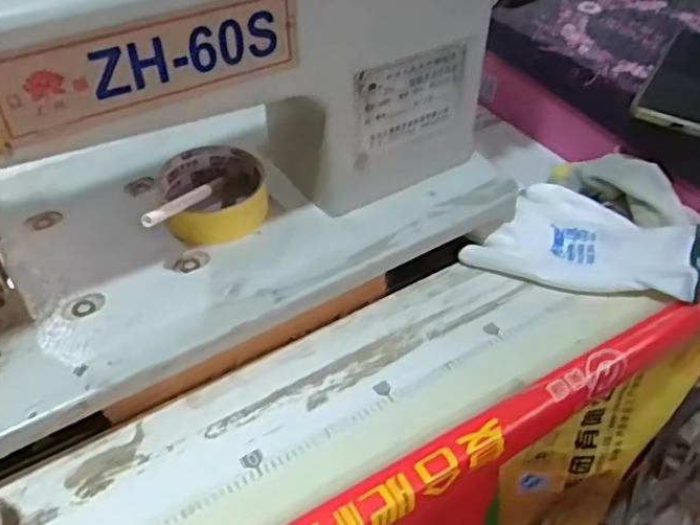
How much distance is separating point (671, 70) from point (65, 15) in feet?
1.653

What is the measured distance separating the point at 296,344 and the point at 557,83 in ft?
1.173

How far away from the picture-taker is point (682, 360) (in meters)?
0.590

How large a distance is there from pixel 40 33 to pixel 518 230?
1.249 ft

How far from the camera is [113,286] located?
441 millimetres

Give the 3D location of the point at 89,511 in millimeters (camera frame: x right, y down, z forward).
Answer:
(-156, 149, 386)

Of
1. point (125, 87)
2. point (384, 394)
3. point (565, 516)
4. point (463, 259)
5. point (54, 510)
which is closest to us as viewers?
point (125, 87)

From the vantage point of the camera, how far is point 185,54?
1.146 feet

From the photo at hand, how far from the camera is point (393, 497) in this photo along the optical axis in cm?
39.0

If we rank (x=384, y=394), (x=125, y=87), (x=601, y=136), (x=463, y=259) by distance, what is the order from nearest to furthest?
1. (x=125, y=87)
2. (x=384, y=394)
3. (x=463, y=259)
4. (x=601, y=136)

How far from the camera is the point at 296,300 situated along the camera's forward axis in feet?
1.432

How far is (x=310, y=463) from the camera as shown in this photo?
16.10 inches

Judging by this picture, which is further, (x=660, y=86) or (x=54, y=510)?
(x=660, y=86)

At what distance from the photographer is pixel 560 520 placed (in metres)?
0.737

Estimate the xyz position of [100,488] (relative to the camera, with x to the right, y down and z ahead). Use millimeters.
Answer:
(-153, 139, 396)

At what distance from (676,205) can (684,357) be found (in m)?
0.153

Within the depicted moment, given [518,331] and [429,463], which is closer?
[429,463]

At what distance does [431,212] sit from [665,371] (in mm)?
291

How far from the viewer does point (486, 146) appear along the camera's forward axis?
2.162 feet

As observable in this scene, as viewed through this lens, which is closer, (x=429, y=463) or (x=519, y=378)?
(x=429, y=463)

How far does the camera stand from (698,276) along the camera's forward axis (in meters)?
0.493

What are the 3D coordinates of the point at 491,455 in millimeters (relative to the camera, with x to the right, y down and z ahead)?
(94, 129, 426)

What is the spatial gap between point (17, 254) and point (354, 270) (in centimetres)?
24.1
